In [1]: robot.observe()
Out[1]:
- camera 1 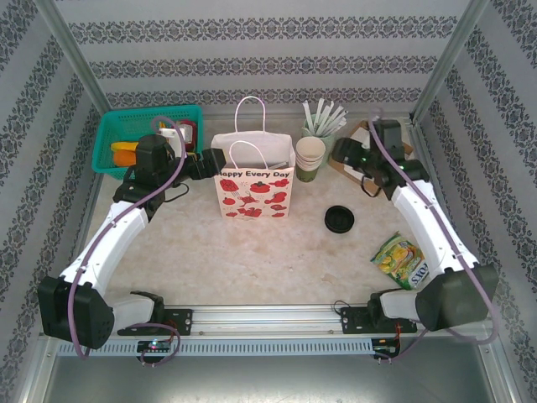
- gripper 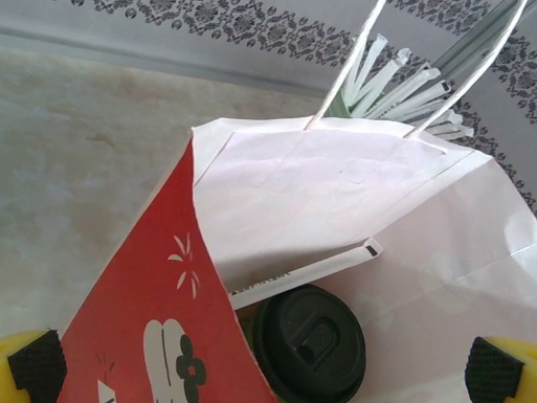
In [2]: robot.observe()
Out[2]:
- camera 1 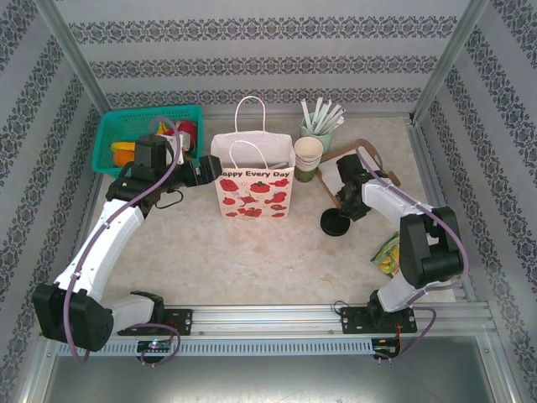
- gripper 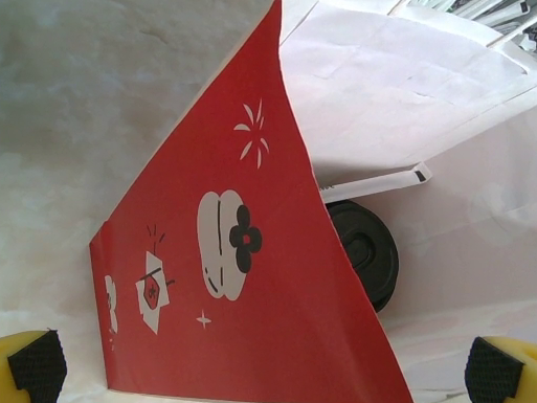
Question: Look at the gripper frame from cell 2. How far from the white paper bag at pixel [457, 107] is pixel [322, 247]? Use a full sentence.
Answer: The distance of pixel [322, 247] from the white paper bag at pixel [457, 107] is about 186mm.

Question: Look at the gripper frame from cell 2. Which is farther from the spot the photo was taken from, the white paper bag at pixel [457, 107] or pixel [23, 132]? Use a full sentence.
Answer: Given the white paper bag at pixel [457, 107] and pixel [23, 132], the farther one from the lens is pixel [23, 132].

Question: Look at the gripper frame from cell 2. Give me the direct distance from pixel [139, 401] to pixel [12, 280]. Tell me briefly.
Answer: distance from pixel [139, 401] to pixel [12, 280] is roughly 124mm

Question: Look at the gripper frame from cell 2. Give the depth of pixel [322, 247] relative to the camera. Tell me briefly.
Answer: Along the camera's viewing axis, pixel [322, 247] is 99mm out.

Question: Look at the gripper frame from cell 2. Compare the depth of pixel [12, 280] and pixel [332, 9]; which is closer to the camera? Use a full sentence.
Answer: Comparing pixel [12, 280] with pixel [332, 9], the nearer to the camera is pixel [332, 9].

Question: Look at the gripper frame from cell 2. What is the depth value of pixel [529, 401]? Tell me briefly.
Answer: Measured from the camera, pixel [529, 401] is 75mm away.

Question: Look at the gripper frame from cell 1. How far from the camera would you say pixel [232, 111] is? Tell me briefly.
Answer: The distance between the lens and pixel [232, 111] is 561mm.

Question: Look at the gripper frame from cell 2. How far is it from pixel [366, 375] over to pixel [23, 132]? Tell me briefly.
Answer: From pixel [366, 375] to pixel [23, 132] it is 320mm.

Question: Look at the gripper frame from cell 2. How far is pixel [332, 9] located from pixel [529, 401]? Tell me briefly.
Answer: The 3D distance between pixel [332, 9] and pixel [529, 401] comes to 120mm.

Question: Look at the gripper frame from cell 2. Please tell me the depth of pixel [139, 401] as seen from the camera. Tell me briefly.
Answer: Pixel [139, 401] is at a depth of 297mm.

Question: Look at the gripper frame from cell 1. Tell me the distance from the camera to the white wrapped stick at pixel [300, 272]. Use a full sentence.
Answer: The distance between the lens and the white wrapped stick at pixel [300, 272] is 302mm.

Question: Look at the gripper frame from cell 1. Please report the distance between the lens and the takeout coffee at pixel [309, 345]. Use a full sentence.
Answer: The estimated depth of the takeout coffee at pixel [309, 345] from the camera is 276mm.

